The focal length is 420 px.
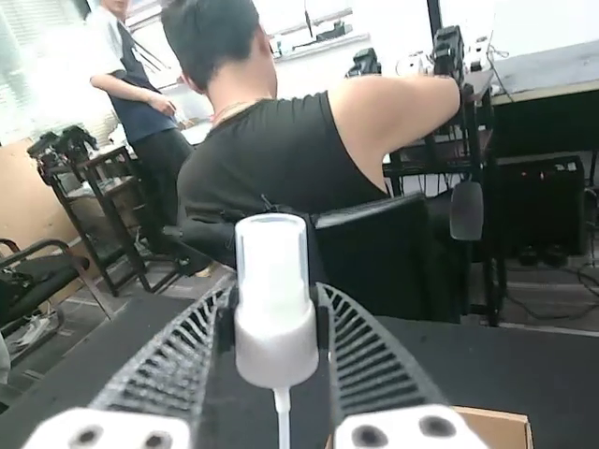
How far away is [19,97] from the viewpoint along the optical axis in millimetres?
2464

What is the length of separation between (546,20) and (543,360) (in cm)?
157.7

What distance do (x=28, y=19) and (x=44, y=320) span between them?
5.678ft

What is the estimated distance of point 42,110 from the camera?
255.9 centimetres

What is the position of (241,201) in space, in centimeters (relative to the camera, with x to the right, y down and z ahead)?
(-7.9, -3.2, 65.7)

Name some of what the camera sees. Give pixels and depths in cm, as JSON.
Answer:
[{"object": "box", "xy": [495, 425], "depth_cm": 34.3}]

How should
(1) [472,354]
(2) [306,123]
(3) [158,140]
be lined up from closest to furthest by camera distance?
(1) [472,354] < (2) [306,123] < (3) [158,140]

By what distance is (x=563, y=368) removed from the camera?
0.40 metres

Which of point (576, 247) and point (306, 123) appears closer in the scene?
point (306, 123)

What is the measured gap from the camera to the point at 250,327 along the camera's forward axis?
121mm

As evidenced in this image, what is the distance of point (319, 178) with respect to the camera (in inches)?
25.04

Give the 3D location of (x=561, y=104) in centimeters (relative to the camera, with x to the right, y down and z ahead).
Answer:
(94.5, -41.7, 150.9)

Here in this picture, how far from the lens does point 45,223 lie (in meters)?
2.39

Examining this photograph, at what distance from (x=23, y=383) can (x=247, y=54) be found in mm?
1942

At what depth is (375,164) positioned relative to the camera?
2.161 feet

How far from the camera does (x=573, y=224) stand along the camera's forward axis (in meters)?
1.51

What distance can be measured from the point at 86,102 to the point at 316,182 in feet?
8.57

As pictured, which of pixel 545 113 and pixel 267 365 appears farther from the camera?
pixel 545 113
